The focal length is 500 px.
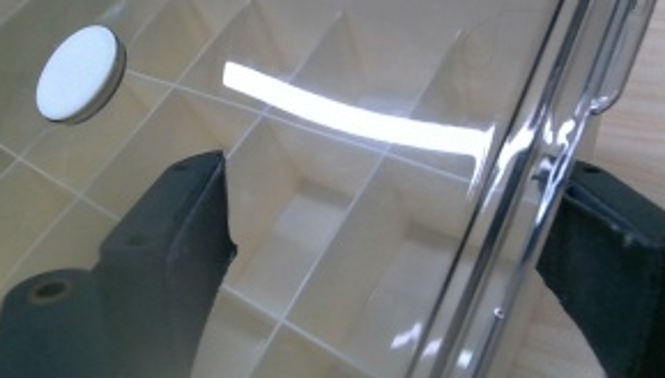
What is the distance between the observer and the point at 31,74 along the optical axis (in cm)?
27.5

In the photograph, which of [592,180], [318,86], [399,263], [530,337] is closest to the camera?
[592,180]

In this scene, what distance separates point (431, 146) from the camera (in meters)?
0.196

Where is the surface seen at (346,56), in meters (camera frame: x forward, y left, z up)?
(0.227, -0.006, 0.061)

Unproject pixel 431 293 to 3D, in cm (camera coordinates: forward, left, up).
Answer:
(18.7, -3.7, -3.8)

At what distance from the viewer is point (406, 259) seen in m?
0.196

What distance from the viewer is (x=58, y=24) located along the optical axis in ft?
0.920

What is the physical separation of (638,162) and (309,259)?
0.136 m

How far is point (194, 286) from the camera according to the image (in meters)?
0.081

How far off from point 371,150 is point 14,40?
21.9 centimetres

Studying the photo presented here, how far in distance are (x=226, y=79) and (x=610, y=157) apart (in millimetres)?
175

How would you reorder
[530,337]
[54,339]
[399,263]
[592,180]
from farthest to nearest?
1. [399,263]
2. [530,337]
3. [592,180]
4. [54,339]

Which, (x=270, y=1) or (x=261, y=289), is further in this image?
(x=270, y=1)

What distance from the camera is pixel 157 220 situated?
7.6cm

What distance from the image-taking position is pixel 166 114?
22.5cm

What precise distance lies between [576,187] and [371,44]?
0.154 metres

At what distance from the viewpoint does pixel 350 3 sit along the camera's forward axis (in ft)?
0.690

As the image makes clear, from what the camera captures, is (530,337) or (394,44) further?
(394,44)

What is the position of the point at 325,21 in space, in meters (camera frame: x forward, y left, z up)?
(0.228, 0.003, 0.078)

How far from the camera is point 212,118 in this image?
22.7cm

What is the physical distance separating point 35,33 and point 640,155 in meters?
0.307

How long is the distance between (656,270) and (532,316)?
0.391ft
